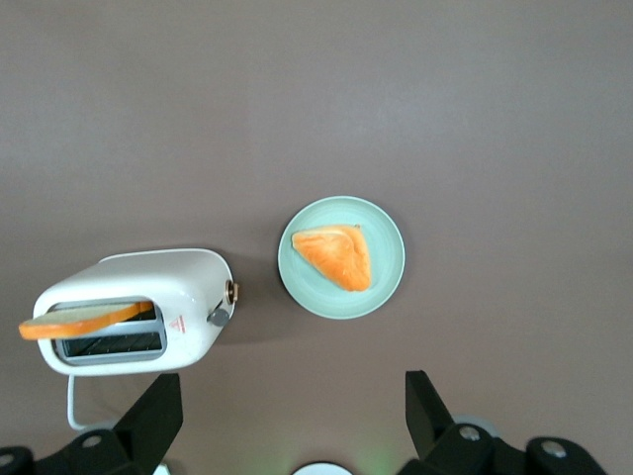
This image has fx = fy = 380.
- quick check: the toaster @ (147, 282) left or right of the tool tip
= left
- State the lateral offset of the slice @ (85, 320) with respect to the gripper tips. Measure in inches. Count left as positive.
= 9.9
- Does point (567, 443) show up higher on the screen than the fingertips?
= no
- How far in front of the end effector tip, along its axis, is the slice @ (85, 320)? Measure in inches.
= 9.9
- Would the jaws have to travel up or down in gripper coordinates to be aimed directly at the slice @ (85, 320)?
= down
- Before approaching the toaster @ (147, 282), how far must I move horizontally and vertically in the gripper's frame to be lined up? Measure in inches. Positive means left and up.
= [8.2, -1.7]
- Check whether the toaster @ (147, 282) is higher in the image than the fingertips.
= yes
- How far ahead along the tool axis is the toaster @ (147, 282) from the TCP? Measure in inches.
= 12.4
